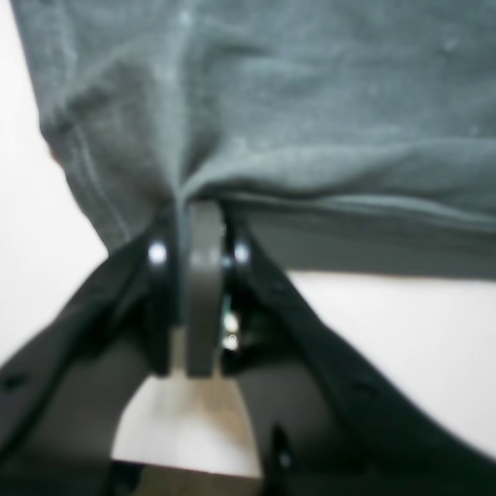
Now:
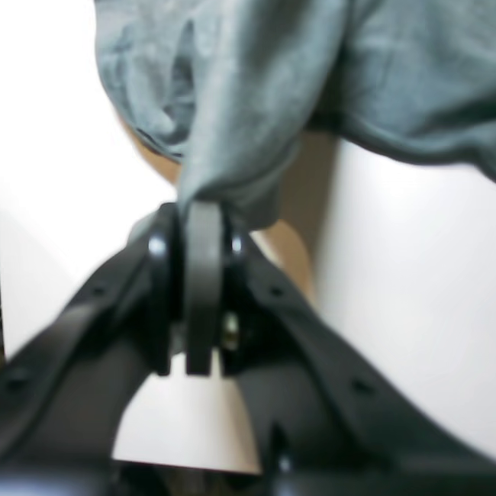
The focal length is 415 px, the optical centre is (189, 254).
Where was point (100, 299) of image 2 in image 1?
on the gripper
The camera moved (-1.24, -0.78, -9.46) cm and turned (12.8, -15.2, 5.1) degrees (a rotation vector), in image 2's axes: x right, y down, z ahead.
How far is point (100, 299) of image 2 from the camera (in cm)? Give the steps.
Match in image 1: it moves with the camera, so can't triangulate
Estimated depth ≈ 8.3 cm
